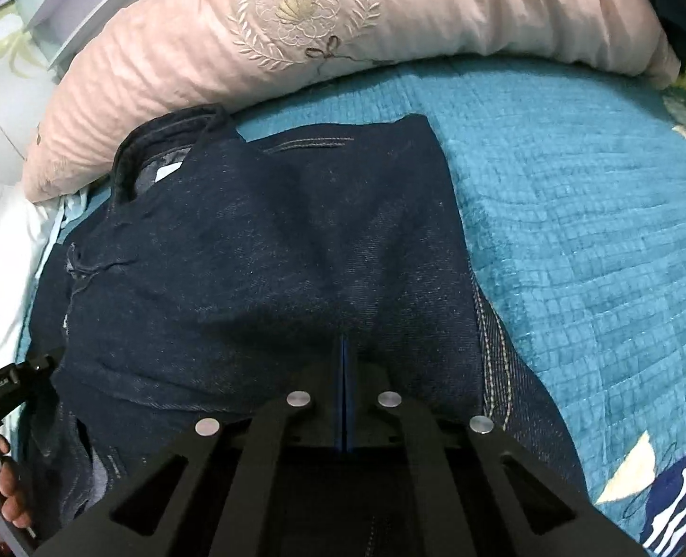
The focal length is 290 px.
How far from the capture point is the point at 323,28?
0.170 meters

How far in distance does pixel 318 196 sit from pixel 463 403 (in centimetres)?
13.0

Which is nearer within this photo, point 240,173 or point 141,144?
point 240,173

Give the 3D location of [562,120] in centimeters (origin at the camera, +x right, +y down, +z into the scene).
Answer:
(17.5, -12.3, 15.8)

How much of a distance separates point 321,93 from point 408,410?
0.289m

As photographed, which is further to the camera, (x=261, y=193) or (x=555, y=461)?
(x=261, y=193)

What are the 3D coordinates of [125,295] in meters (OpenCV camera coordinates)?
(-0.128, 0.011, 0.138)

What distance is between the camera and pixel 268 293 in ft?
0.405

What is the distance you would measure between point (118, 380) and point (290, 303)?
0.370ft

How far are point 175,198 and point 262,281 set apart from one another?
0.083m

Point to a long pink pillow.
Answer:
(294,33)

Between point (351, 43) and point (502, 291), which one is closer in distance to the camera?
point (502, 291)

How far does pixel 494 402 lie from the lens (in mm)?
92

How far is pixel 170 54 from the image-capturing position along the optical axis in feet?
0.581

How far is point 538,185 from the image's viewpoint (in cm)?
14.0

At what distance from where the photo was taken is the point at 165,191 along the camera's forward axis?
0.153m

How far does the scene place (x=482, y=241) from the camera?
0.135m

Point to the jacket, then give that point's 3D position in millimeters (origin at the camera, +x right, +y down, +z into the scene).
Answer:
(270, 255), at (-33, -10, 132)

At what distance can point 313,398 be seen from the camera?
0.078 metres
